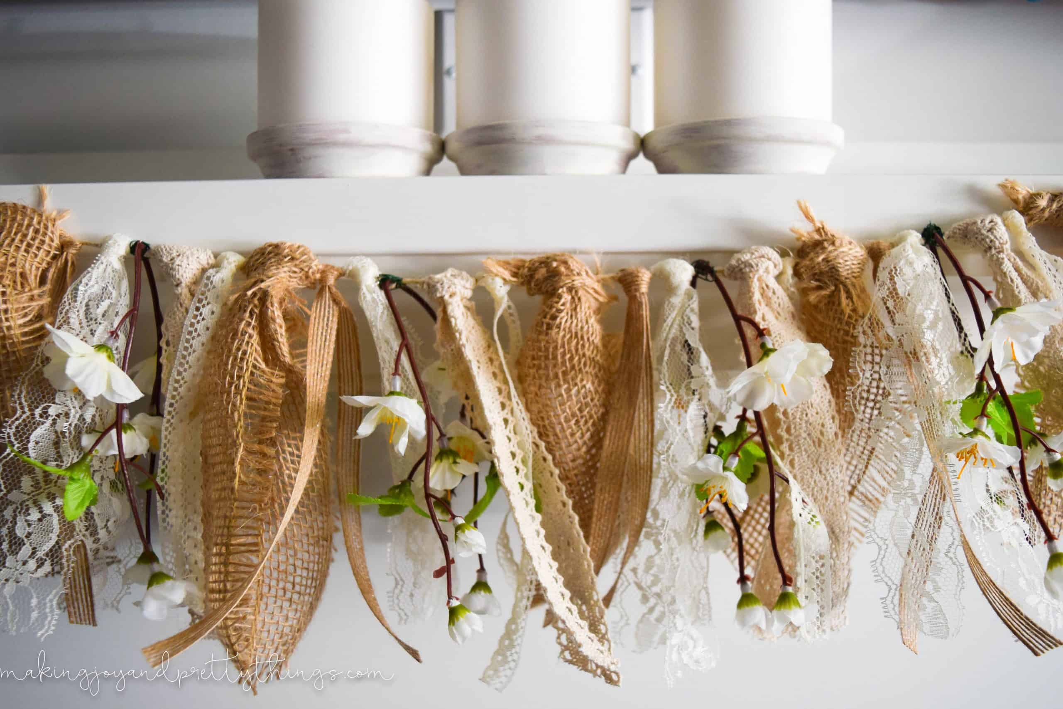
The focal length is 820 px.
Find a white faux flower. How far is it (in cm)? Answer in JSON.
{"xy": [781, 376], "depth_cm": 32.2}
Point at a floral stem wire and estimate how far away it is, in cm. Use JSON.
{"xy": [757, 417], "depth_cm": 34.4}
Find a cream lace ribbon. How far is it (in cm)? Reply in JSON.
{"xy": [517, 479], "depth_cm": 34.9}
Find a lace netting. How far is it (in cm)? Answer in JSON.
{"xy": [674, 510], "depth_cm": 36.1}
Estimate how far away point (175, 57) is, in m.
0.495
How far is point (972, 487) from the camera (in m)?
0.343
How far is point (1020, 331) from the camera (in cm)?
32.0
